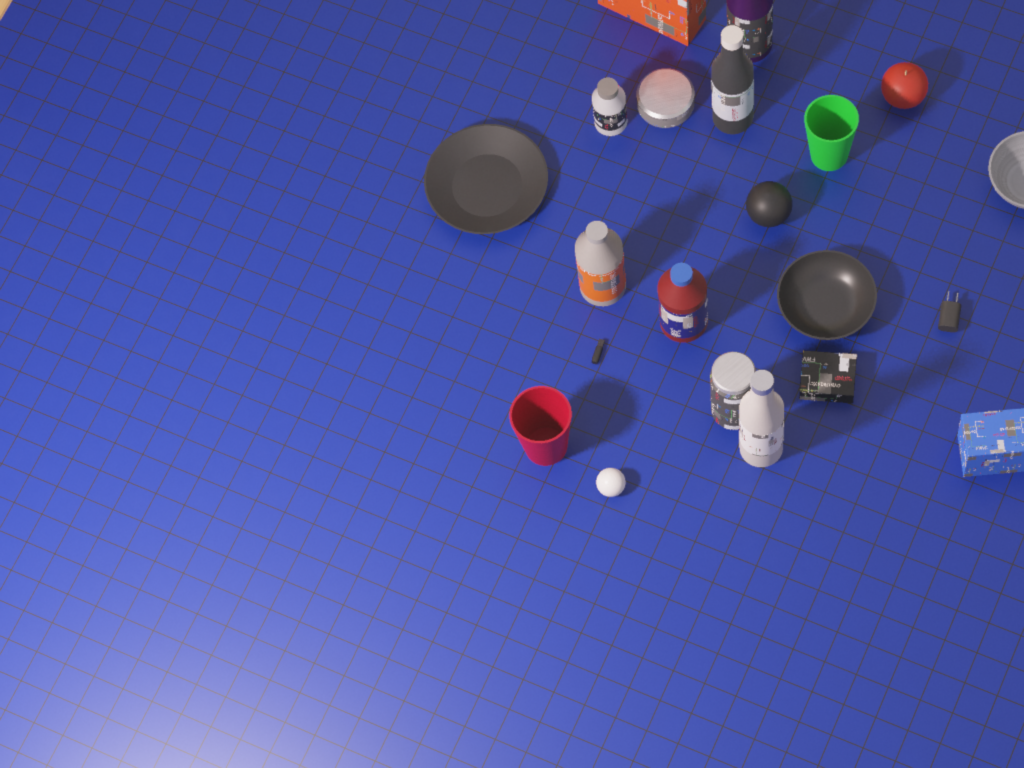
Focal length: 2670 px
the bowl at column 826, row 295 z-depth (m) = 3.79
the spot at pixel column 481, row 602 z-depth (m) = 3.66
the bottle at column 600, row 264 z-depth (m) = 3.71
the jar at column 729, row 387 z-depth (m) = 3.61
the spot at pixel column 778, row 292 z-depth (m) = 3.77
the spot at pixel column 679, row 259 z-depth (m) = 3.84
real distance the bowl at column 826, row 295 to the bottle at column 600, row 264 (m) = 0.34
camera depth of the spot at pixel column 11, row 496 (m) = 3.78
